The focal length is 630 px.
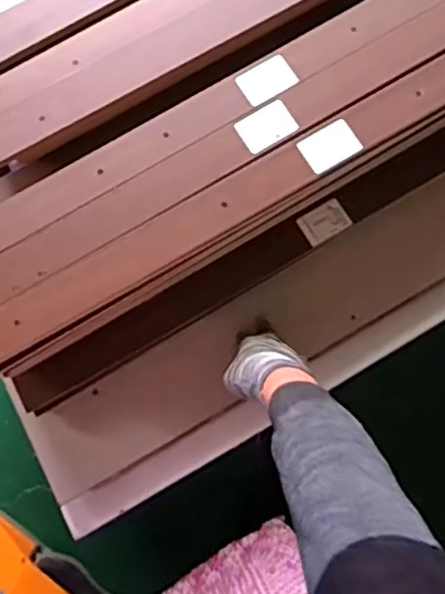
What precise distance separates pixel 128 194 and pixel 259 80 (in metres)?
0.20

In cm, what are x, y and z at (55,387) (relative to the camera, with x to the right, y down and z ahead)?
(-20.8, 10.8, 79.2)

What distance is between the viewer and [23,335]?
0.67m

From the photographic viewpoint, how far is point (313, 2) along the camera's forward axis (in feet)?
2.38

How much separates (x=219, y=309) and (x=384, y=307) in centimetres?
22.9

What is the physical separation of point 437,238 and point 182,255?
0.37 meters

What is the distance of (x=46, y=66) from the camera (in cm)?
73.6

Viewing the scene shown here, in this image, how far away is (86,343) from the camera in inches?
31.26

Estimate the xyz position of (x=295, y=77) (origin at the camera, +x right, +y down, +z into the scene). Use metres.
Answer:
(0.085, -0.251, 0.697)

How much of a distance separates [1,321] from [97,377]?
0.19m

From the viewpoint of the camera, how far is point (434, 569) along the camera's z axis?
37.0 centimetres

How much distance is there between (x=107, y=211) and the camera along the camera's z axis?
2.223 ft

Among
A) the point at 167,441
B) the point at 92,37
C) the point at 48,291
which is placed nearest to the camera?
the point at 48,291

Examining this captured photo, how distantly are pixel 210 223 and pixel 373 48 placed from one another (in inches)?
11.20

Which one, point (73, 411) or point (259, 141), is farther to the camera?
point (73, 411)

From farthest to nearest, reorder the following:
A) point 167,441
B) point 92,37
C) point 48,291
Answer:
point 167,441
point 92,37
point 48,291

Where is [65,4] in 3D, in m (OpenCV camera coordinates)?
(-0.208, -0.388, 0.763)

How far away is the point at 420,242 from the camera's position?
86.4cm

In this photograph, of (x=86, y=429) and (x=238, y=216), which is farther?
(x=86, y=429)

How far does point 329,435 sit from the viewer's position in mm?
515

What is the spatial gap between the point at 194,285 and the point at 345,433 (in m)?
0.35

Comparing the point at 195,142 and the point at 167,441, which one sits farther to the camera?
the point at 167,441

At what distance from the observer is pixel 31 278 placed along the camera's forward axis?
2.175 feet
